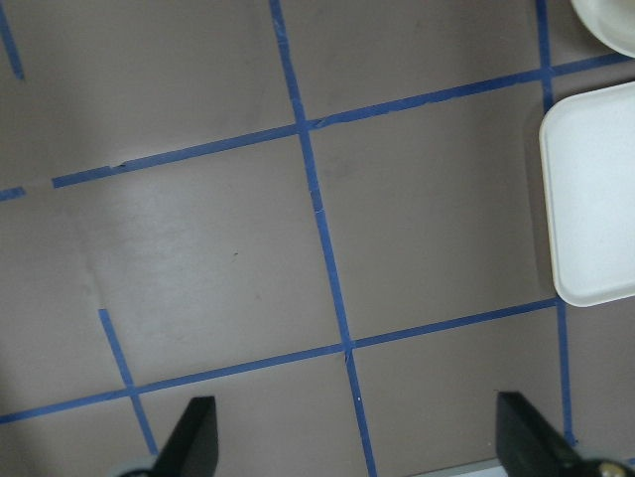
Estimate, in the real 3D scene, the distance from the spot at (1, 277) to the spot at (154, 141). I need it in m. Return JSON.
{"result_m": 0.221}
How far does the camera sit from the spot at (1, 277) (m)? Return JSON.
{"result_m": 0.477}
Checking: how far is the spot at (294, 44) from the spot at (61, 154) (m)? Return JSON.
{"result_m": 0.245}
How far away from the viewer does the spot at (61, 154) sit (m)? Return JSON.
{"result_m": 0.440}
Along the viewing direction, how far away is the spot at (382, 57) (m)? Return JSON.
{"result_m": 0.425}
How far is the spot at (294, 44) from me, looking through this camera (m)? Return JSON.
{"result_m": 0.419}
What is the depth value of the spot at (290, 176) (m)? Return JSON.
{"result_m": 0.454}
